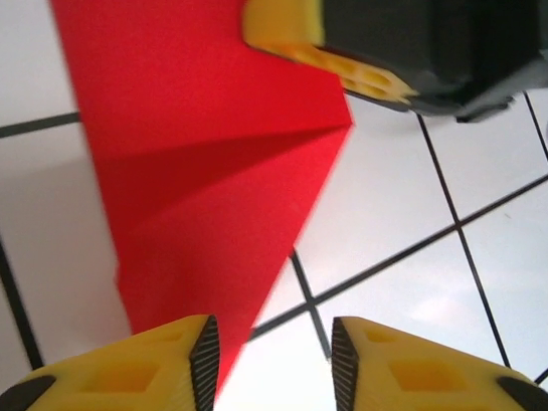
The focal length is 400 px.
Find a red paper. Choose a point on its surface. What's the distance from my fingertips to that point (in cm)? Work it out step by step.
Where the fingertips would meet: at (275, 334), depth ≈ 9.4 cm
Red paper: at (216, 136), depth ≈ 15.2 cm
Ahead = object depth - fingertip depth = 15.2 - 9.4 = 5.8 cm
Right of the fingertips ≈ -2.2 cm
Down from the fingertips ≈ -5.4 cm
Distance = √(ahead² + right² + down²) = √(5.8² + (-2.2)² + (-5.4)²) = 8.2 cm
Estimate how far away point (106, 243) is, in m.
0.141
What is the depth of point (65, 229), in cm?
13.7
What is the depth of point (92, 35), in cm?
14.5
